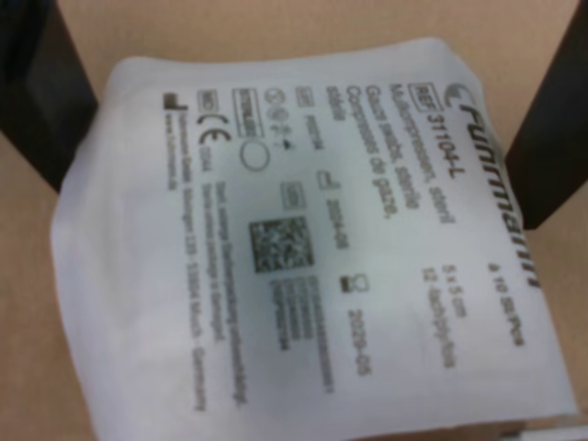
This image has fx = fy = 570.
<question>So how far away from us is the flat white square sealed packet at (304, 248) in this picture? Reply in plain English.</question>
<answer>The flat white square sealed packet at (304, 248) sits 0.081 m from the camera.</answer>
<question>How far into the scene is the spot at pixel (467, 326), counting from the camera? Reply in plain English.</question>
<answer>The spot at pixel (467, 326) appears at a camera distance of 0.079 m.</answer>
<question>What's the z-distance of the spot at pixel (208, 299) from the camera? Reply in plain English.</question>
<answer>Looking through the camera, the spot at pixel (208, 299) is about 0.077 m away.</answer>
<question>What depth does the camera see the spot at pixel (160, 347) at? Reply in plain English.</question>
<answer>The depth of the spot at pixel (160, 347) is 0.074 m.</answer>
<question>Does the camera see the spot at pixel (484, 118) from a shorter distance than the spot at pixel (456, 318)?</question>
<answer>no</answer>
